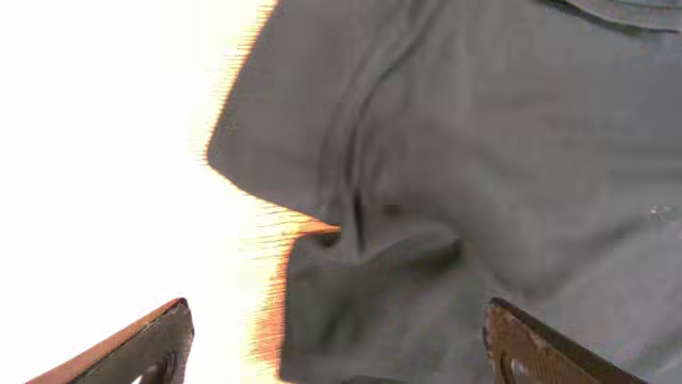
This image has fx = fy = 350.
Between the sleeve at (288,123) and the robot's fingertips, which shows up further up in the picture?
the sleeve at (288,123)
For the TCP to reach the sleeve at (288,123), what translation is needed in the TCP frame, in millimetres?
28 mm left, 24 mm up, 111 mm forward
